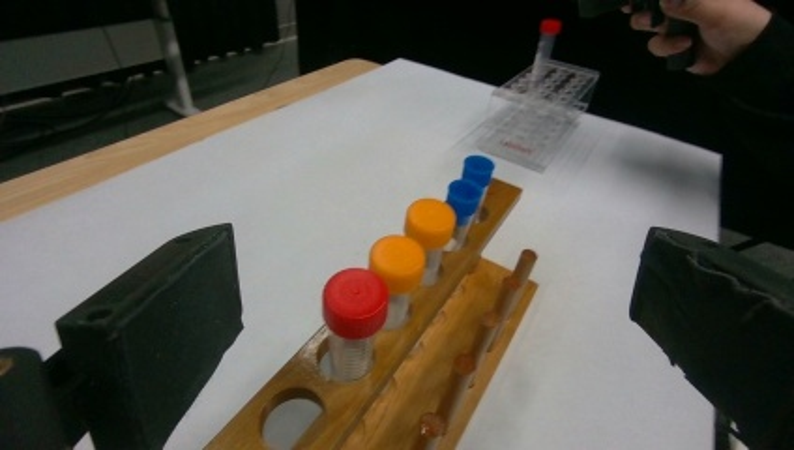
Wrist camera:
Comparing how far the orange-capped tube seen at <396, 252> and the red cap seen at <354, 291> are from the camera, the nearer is the red cap.
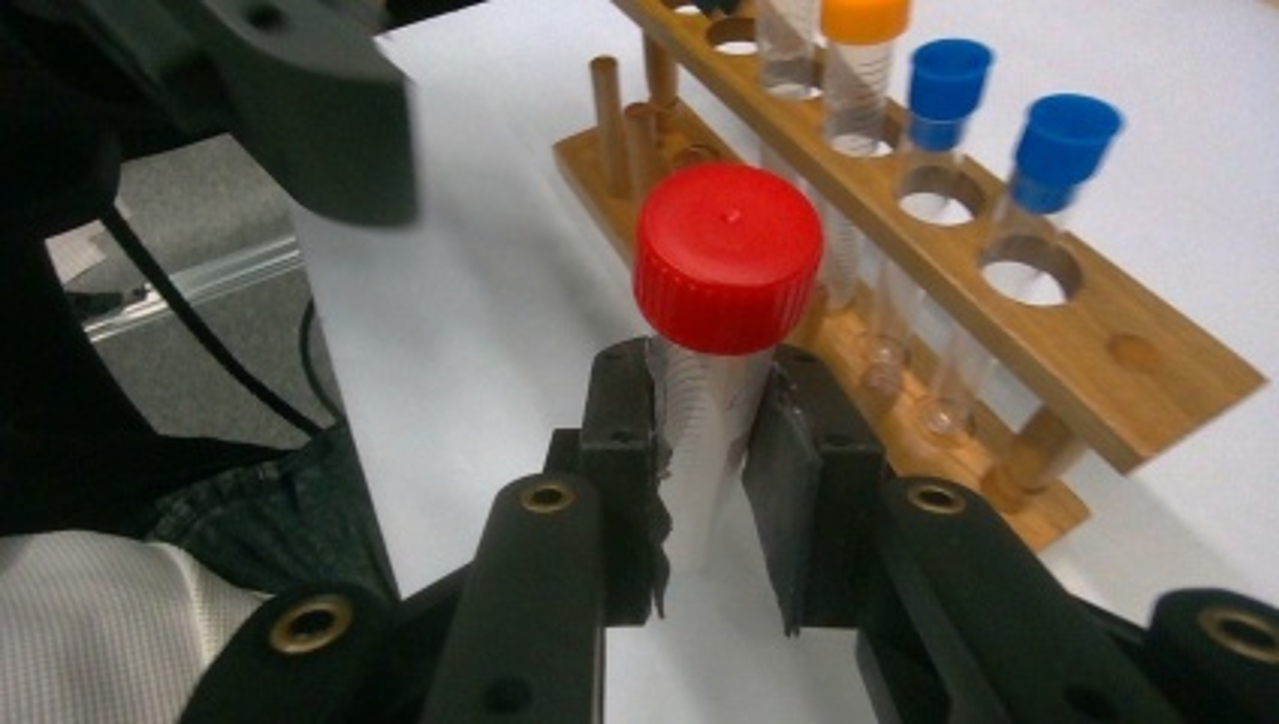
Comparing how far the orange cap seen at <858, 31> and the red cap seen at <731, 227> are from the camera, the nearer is the red cap.
